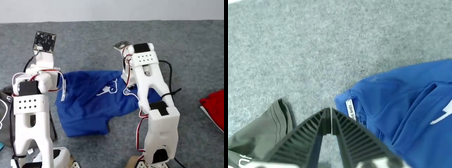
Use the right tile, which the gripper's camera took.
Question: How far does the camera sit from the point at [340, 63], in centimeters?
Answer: Approx. 28.8 centimeters.

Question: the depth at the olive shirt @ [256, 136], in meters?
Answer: Approx. 0.267 meters.

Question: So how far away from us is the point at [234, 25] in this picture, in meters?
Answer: Approx. 0.356 meters.

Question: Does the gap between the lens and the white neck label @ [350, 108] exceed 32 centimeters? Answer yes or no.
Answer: No.

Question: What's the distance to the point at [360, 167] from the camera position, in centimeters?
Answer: Approx. 7.2 centimeters.

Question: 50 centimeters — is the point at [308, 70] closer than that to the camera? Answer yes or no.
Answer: Yes.

